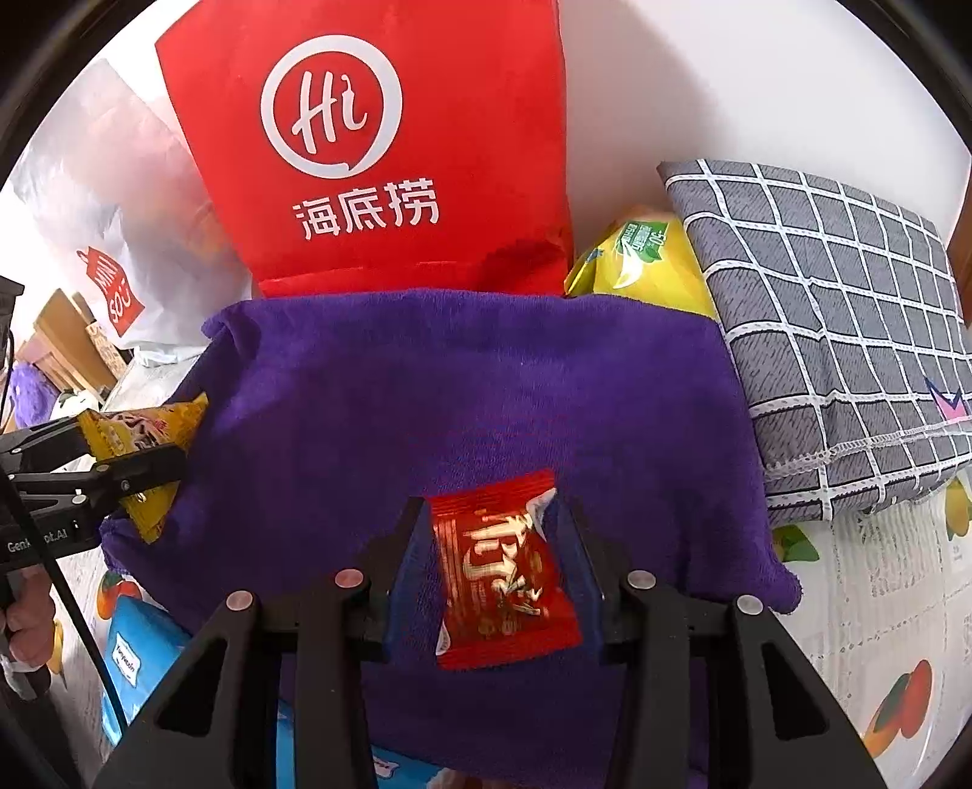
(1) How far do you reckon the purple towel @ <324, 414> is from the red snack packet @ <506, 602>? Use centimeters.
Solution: 14.9 centimeters
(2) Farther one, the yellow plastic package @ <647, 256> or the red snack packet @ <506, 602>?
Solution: The yellow plastic package
